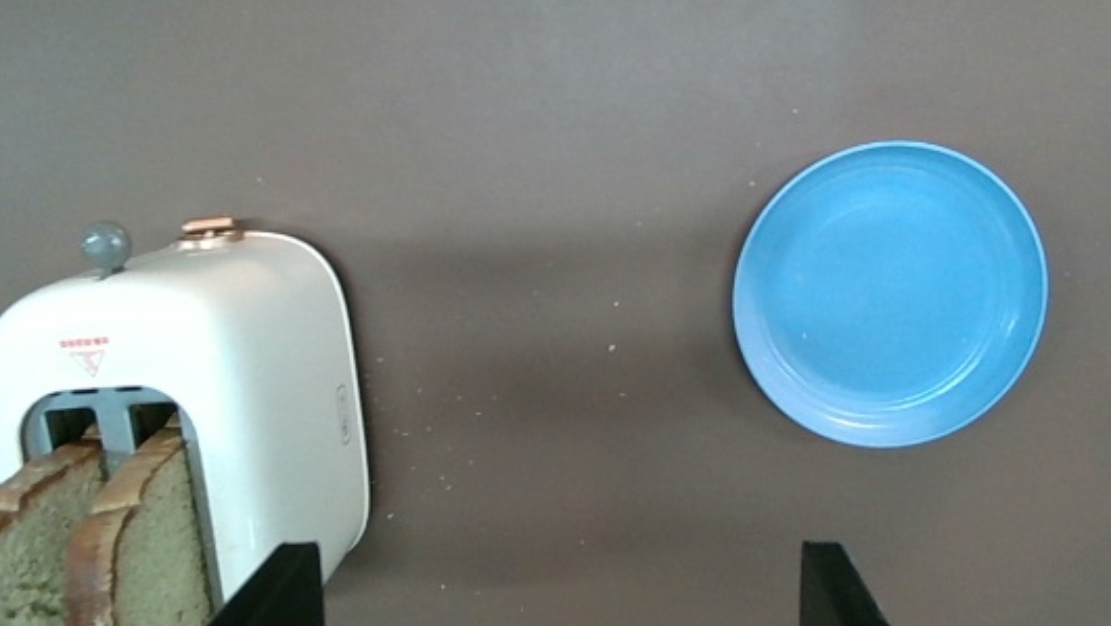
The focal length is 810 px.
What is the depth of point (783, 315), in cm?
53.1
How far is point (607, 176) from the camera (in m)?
0.528
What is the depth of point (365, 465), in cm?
54.4
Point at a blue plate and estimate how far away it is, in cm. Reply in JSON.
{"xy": [890, 279], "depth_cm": 52.6}
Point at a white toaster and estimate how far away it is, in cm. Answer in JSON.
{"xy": [220, 327], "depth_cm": 39.3}
